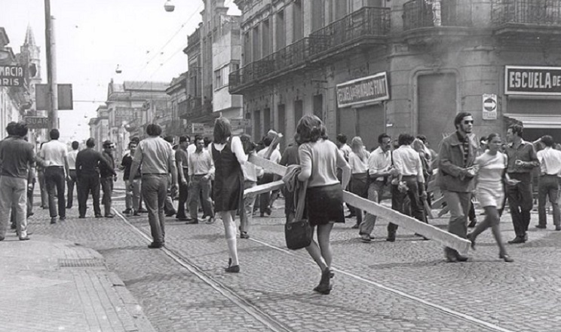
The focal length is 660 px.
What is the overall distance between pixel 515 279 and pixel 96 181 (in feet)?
32.5

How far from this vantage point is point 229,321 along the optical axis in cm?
535

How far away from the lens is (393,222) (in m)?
7.07

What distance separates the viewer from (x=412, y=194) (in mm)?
10469

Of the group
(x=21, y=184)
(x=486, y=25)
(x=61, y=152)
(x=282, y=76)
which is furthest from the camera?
(x=282, y=76)

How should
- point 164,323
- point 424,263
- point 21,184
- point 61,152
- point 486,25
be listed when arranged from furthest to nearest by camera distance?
1. point 486,25
2. point 61,152
3. point 21,184
4. point 424,263
5. point 164,323

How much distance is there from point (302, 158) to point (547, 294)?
2.69 m

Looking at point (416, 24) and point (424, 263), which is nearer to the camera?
point (424, 263)

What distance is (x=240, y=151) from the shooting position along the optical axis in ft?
25.5

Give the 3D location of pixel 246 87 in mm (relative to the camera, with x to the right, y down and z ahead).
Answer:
(-1882, -4421, 36764)

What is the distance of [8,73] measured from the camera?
63.8 ft

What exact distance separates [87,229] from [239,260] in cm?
518

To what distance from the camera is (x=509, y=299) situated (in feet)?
19.8

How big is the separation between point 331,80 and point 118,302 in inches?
866

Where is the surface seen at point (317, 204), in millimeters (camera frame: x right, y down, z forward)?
(352, 367, 6307)

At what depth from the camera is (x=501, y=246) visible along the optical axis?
828cm

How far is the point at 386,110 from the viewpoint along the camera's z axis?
23.1 m

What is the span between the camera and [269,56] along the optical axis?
108 feet

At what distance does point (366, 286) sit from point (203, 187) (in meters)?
6.92

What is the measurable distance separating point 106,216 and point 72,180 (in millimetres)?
2166

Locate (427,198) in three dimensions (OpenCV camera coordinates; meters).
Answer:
(3.21, 0.71, 14.26)

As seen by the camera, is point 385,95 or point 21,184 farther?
point 385,95

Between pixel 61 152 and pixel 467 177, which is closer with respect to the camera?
pixel 467 177
